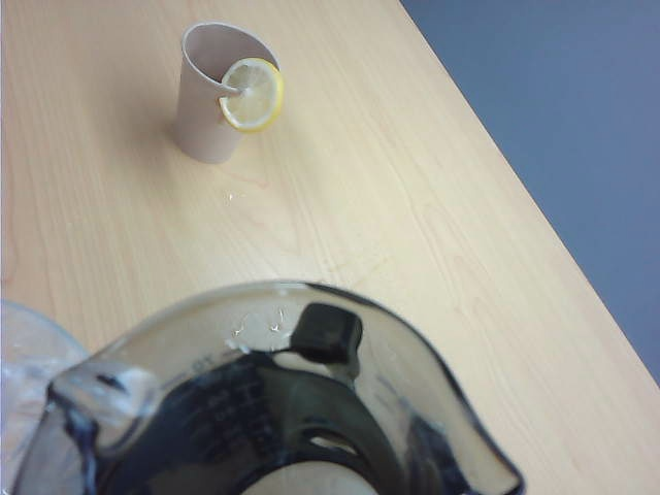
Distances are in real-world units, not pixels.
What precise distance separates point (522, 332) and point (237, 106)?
0.351 m

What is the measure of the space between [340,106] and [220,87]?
234 mm

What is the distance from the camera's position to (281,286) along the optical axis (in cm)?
37.7

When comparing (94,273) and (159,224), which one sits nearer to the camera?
(94,273)

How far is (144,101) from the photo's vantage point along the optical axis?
417mm

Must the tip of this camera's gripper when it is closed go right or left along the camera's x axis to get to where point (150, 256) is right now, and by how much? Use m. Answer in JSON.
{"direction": "left", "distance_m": 0.127}

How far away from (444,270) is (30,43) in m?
0.425

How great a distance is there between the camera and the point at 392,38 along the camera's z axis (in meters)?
0.684

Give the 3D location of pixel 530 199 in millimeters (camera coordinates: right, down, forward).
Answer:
(257, -61, 622)

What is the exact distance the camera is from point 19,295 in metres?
0.291

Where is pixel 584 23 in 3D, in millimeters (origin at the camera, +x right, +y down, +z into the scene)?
(287, -258, 543)

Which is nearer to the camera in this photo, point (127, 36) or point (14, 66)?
point (14, 66)

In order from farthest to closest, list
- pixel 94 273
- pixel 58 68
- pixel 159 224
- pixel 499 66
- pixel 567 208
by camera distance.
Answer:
pixel 499 66
pixel 567 208
pixel 58 68
pixel 159 224
pixel 94 273

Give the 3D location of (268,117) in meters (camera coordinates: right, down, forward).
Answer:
(-0.048, -0.092, 0.335)

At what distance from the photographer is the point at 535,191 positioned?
626 millimetres

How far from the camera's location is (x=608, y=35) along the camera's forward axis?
0.524 meters

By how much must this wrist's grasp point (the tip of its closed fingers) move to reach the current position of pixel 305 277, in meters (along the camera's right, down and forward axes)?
(-0.017, -0.010, 0.299)

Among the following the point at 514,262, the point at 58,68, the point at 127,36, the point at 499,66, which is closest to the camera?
the point at 58,68

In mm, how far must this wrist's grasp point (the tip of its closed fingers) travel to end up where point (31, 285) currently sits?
273

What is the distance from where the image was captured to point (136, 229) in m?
0.349

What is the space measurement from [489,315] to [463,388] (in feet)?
0.306

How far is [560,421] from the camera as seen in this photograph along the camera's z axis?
438mm

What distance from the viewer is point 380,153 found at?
529 mm

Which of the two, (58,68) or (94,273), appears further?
(58,68)

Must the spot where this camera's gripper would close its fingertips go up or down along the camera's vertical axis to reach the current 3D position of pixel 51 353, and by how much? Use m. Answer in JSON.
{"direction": "down", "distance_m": 0.027}

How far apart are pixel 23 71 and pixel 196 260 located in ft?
0.692

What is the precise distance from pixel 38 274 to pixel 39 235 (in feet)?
0.098
